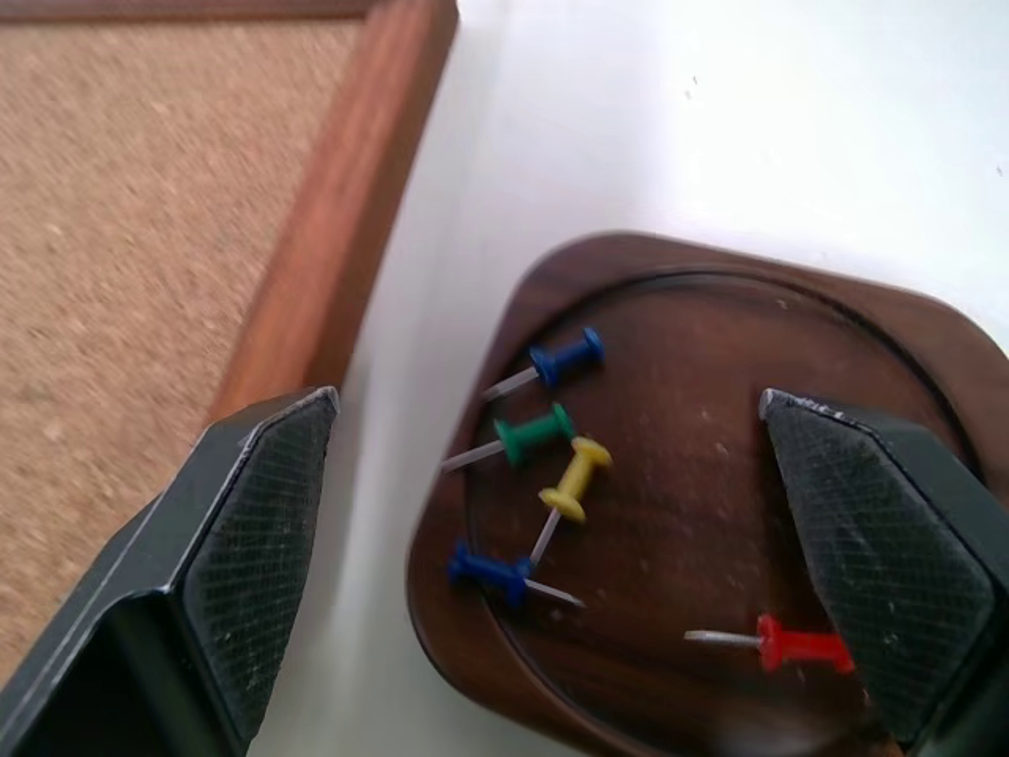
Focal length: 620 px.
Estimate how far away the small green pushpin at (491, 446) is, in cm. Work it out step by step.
True size ≈ 2.4 cm
Edges: (446, 459), (572, 424)
Size in the image = sqrt((572 - 446)^2 + (459 - 424)^2) = 131 px
Distance = focal length * true size / size in the image = 620 * 2.4 / 131 = 11.4 cm
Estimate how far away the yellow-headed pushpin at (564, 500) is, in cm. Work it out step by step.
True size ≈ 2.4 cm
Edges: (533, 565), (593, 441)
Size in the image = sqrt((593 - 533)^2 + (565 - 441)^2) = 138 px
Distance = focal length * true size / size in the image = 620 * 2.4 / 138 = 10.8 cm
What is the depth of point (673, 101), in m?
0.155
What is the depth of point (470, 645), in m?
0.100
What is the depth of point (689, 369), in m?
0.116
